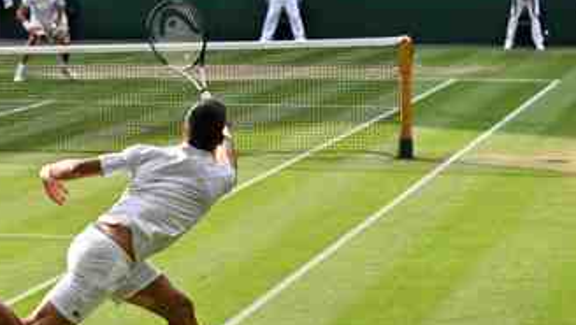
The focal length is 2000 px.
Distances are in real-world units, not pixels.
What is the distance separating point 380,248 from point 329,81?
17081 millimetres

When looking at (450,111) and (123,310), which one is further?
(450,111)

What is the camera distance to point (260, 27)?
157ft

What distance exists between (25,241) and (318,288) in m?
3.62

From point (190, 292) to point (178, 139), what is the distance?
1038cm

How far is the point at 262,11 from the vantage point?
47654mm

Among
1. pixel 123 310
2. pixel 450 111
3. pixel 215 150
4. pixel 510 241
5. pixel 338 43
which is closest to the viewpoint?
pixel 215 150

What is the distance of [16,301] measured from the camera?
48.8 feet

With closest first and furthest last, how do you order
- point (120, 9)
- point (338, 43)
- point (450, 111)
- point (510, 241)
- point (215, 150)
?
point (215, 150)
point (510, 241)
point (338, 43)
point (450, 111)
point (120, 9)

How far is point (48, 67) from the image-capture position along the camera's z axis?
36.1 meters

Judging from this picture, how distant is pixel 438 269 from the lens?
52.4 ft

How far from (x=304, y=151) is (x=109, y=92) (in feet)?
27.9

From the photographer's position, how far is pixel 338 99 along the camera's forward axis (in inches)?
1236

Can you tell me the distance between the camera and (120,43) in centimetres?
4637

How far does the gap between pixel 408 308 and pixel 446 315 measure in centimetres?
36

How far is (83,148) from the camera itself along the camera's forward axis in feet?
82.0

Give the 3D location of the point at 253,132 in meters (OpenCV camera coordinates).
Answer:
(-0.46, -0.40, 26.78)

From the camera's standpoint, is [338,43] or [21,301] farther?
[338,43]

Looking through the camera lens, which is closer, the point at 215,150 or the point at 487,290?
the point at 215,150

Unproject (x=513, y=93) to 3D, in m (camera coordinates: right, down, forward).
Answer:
(3.77, -1.14, 33.36)

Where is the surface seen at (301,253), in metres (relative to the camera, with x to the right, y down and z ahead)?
(0.11, 0.77, 16.85)

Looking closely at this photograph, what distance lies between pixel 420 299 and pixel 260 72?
21566 mm

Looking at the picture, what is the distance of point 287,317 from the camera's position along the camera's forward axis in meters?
14.0
